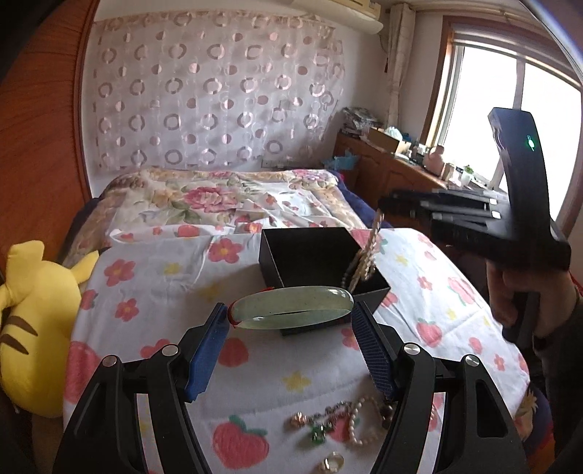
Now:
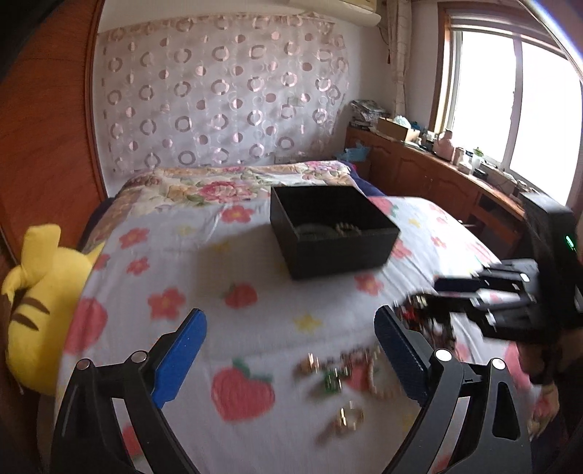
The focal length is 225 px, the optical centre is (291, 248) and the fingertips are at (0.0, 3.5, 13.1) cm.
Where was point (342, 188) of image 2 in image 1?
[333, 229]
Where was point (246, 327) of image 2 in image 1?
[239, 386]
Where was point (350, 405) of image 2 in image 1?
[333, 453]
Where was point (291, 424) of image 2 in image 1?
[283, 470]
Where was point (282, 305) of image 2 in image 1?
[272, 362]
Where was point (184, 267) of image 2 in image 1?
[173, 316]
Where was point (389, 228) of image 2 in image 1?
[379, 288]
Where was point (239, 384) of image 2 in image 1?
[237, 436]
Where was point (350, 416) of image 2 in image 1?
[332, 461]
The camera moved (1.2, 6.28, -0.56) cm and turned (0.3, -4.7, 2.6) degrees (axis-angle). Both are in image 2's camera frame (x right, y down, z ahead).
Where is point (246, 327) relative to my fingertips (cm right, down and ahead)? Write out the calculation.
Match in image 1: (239, 386)
Lens distortion: too large to triangulate
Depth by eye ≈ 19.0 cm
Right of the camera ≈ -4.0 cm
Down from the camera ≈ 7.1 cm
From the fingertips = (right, down, depth) − fingertips = (-4.0, 7.1, 19.0) − (0.0, 3.5, 13.1) = (-4.0, 3.6, 5.9) cm
If I closed now, would that point be between the fingertips? no
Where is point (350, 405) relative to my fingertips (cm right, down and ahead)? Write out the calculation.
Match in image 1: (333, 453)
Lens distortion: too large to triangulate
Depth by eye ≈ 13.8 cm
Right of the camera ≈ 4.6 cm
Down from the camera ≈ 12.1 cm
From the fingertips = (right, down, depth) − fingertips = (4.6, 12.1, 13.8) − (0.0, 3.5, 13.1) = (4.6, 8.6, 0.7) cm
If I closed now, would that point be between the fingertips? no
